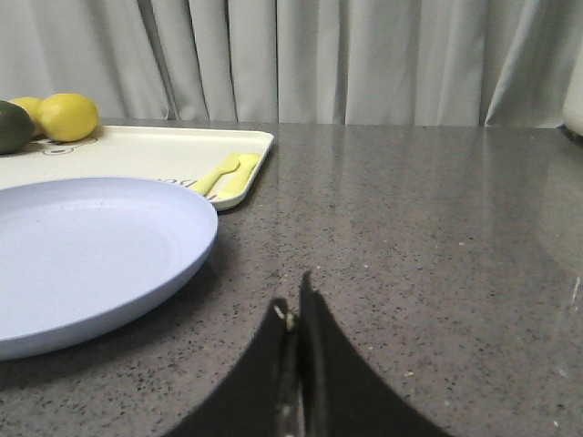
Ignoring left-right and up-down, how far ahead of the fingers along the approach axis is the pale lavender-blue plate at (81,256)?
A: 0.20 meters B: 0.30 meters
A
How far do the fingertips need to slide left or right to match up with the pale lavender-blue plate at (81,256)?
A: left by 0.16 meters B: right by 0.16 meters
A
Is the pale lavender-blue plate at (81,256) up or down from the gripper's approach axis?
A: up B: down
B
